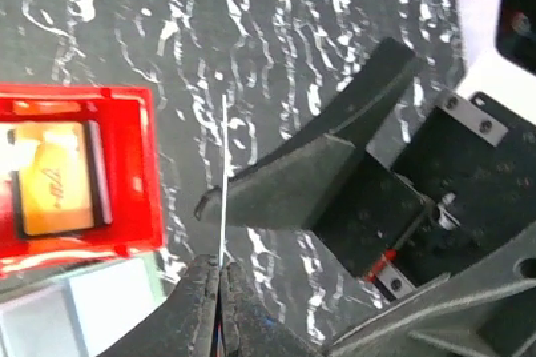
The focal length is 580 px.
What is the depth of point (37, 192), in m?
0.449
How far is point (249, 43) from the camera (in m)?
0.577
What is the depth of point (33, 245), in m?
0.413
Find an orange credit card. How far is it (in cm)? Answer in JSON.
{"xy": [55, 195], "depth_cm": 45.6}
